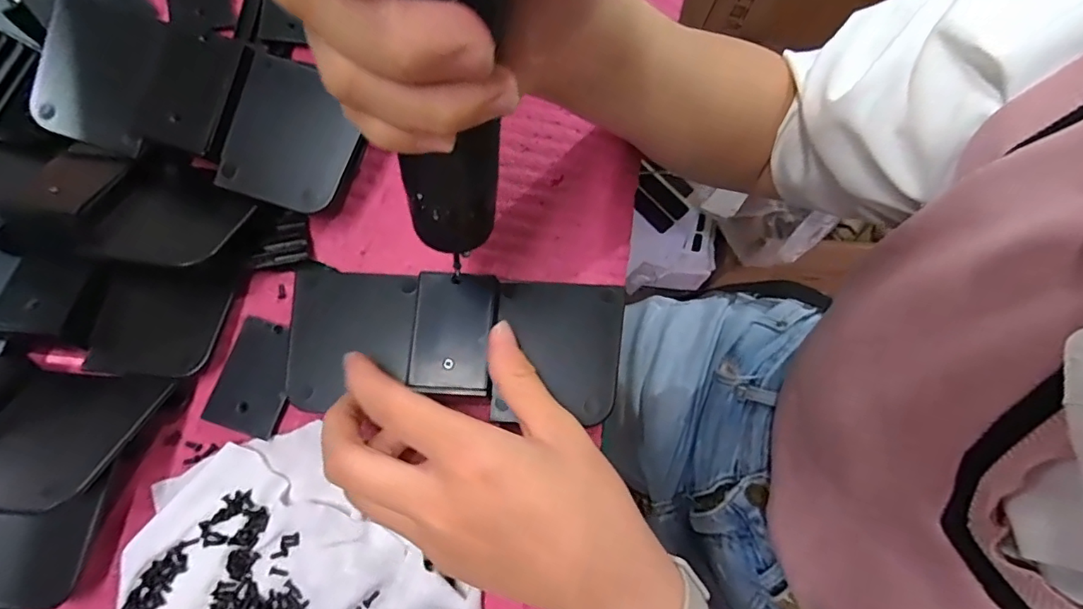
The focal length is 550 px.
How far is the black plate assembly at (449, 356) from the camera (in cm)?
27.0
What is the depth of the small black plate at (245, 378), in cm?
27.9
